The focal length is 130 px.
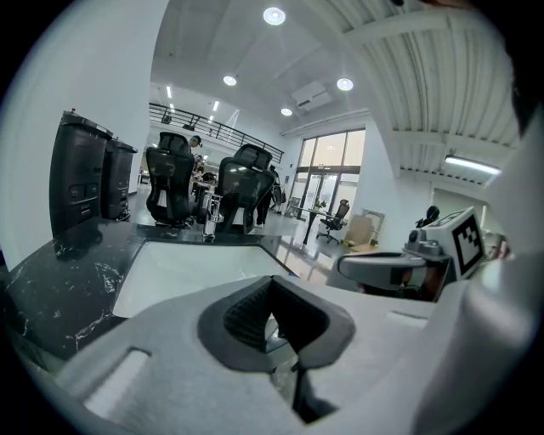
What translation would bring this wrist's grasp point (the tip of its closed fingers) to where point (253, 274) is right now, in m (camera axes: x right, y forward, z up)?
(-0.064, 0.264, -0.130)

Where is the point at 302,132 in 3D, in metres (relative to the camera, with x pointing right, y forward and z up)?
(1.525, 5.685, 4.207)

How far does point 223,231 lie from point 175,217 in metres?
0.525

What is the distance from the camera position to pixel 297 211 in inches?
225.09

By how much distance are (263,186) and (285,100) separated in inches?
229.59

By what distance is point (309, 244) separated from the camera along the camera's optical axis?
120.46 inches

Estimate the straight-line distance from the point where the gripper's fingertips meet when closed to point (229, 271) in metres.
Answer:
0.308

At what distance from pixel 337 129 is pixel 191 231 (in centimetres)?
649.6

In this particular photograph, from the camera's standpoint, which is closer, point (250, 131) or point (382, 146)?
point (382, 146)

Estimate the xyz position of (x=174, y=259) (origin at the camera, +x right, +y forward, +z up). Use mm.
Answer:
(-284, 313, -129)

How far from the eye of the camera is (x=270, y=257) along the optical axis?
1.608 feet

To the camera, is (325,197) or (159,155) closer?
(159,155)

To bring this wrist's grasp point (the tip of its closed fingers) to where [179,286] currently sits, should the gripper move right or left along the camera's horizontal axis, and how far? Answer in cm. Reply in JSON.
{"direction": "left", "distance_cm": 23.3}

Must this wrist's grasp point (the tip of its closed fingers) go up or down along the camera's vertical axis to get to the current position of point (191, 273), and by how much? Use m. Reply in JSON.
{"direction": "down", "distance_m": 0.105}

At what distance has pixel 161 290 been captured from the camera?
0.716 ft

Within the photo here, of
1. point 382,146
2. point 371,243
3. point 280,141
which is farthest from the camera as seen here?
point 280,141

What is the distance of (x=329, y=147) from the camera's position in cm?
509.0

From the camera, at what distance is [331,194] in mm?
4951

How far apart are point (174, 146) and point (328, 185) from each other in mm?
5350

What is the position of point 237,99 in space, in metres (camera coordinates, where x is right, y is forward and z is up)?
(-1.462, 4.284, 4.977)

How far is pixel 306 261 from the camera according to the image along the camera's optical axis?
54.3 centimetres

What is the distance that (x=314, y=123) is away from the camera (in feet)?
15.726

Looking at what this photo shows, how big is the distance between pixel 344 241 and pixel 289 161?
4.701 m

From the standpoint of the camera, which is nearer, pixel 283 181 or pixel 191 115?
pixel 191 115

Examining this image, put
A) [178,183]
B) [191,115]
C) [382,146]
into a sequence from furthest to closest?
[191,115] → [382,146] → [178,183]

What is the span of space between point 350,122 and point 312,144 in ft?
6.906

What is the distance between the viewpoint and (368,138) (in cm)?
353.7
